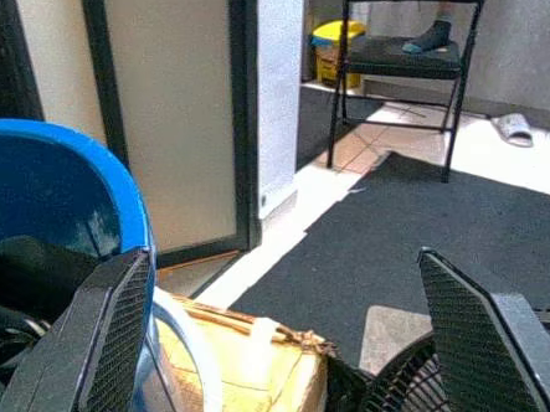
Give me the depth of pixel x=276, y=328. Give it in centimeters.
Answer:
53.6 cm
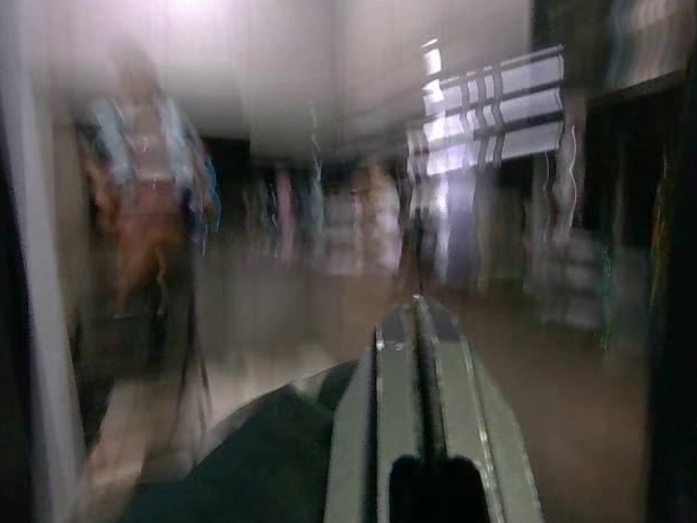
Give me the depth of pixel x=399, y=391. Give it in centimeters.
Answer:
7.4 cm
